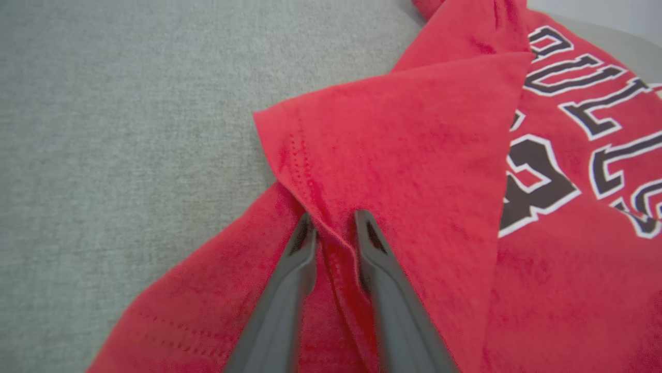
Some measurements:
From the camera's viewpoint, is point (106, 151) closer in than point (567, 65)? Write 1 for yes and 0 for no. 1
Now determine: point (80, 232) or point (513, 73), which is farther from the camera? Point (513, 73)
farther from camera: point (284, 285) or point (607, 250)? Point (607, 250)
